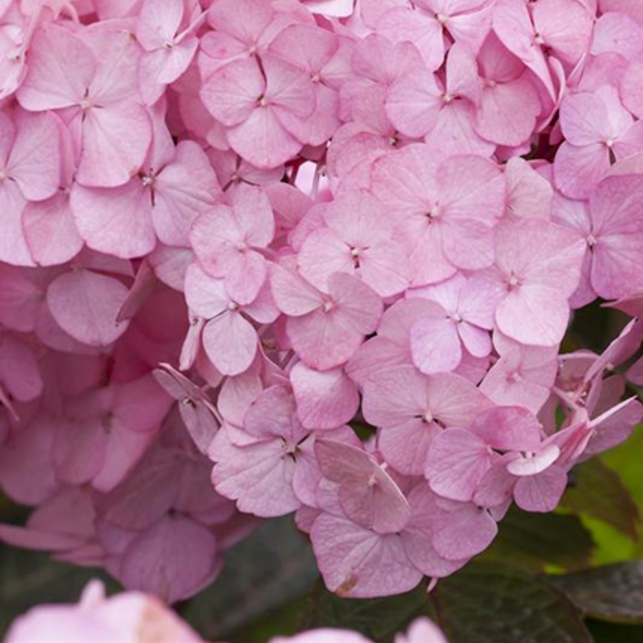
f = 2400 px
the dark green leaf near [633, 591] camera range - 0.65 m
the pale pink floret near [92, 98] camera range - 0.56 m
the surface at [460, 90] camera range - 0.54 m
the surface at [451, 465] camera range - 0.53 m
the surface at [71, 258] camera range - 0.56 m
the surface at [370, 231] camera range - 0.53 m
